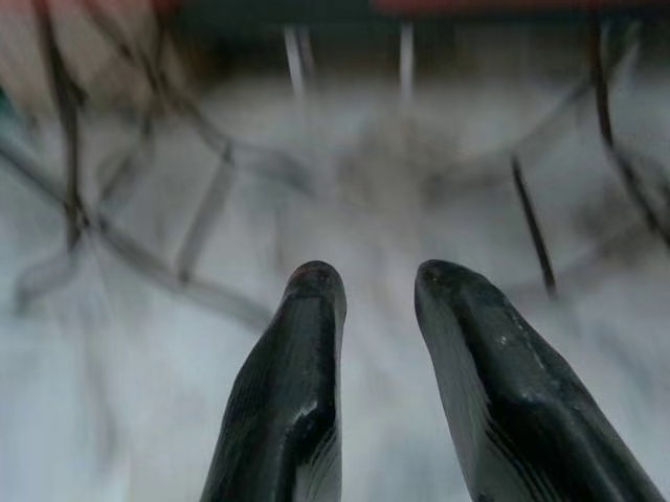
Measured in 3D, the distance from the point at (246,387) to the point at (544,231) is 1094 mm.
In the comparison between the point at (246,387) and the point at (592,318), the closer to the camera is the point at (246,387).
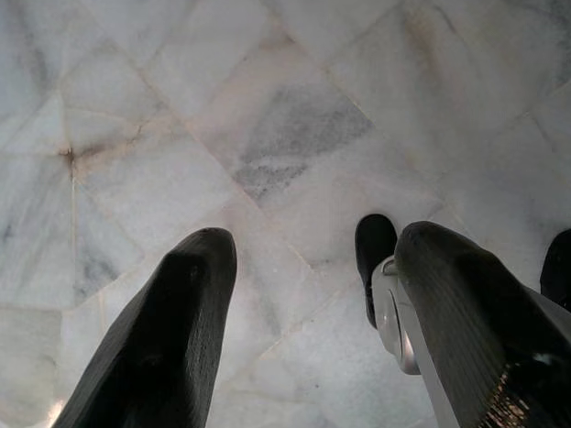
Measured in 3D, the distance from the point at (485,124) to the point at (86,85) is 756 mm.
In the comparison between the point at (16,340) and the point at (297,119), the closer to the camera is the point at (297,119).
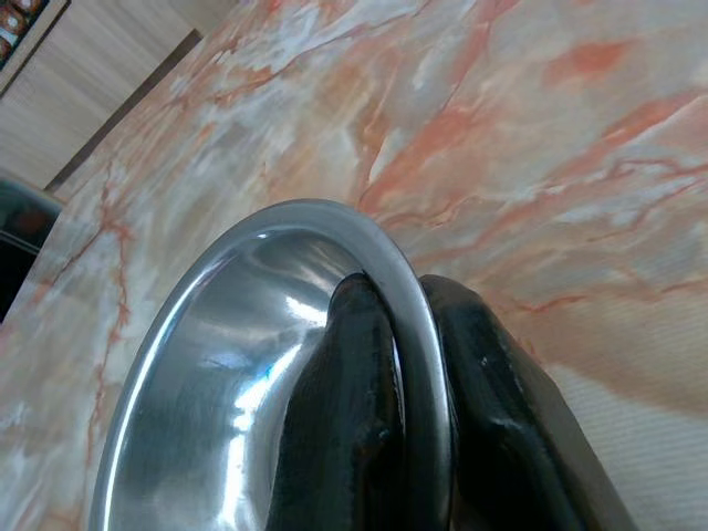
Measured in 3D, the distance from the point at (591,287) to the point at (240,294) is 104 mm.
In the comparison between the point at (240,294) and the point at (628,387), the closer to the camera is the point at (628,387).
